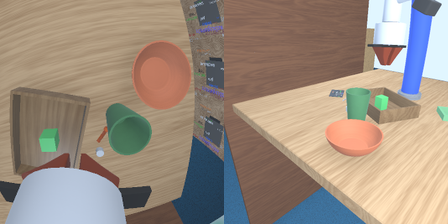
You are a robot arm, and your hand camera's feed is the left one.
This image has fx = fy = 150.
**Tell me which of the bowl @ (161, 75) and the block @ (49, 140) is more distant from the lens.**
The bowl

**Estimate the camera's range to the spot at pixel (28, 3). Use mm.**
196 mm

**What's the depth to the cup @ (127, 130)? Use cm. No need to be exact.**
27 cm

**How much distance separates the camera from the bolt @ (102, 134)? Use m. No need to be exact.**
0.30 m

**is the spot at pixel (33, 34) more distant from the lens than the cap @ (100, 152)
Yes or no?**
No

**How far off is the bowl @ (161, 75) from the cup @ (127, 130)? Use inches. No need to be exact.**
5 in

